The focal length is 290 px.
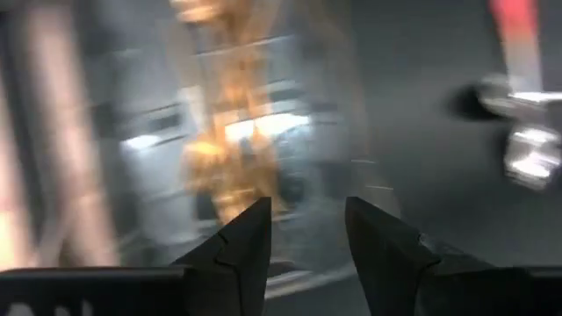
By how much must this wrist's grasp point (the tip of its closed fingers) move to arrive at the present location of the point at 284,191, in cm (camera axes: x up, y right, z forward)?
(-0.8, -1.0, 14.1)

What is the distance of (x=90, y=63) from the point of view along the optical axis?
228mm

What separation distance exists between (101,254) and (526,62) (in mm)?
433

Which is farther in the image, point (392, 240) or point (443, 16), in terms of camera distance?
point (443, 16)

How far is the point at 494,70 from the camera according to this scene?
0.280 metres

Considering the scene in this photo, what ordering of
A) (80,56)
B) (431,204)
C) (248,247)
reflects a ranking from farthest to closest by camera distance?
(431,204), (80,56), (248,247)

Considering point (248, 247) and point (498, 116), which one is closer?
point (248, 247)

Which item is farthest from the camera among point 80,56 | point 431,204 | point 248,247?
point 431,204

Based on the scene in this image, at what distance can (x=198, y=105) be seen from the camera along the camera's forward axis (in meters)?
0.240

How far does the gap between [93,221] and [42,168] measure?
0.055m

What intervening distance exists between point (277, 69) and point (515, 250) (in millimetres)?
290

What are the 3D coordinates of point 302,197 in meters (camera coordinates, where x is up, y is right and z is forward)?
(-0.032, 0.017, 0.253)

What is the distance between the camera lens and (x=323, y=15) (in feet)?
0.856

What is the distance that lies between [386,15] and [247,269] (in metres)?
0.282

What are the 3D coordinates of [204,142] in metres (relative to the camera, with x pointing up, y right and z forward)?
(0.015, -0.067, 0.240)

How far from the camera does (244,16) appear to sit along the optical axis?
0.248 m

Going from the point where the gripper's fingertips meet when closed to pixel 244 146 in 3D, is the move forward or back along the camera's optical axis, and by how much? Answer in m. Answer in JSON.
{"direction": "forward", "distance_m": 0.134}

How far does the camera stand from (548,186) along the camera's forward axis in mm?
282

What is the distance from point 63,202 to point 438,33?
364 millimetres

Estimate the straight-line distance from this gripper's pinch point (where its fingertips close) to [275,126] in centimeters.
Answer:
15.1

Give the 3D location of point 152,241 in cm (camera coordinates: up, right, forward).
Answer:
(-6.8, -11.0, 23.7)

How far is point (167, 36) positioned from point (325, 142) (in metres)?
0.165

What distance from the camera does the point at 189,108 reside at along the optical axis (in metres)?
0.241

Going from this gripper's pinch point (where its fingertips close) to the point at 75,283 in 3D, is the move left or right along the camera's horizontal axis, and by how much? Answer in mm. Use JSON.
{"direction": "left", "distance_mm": 36}

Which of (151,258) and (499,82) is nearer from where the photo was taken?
(151,258)

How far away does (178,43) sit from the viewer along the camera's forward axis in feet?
0.796

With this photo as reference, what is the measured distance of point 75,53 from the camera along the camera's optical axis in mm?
226
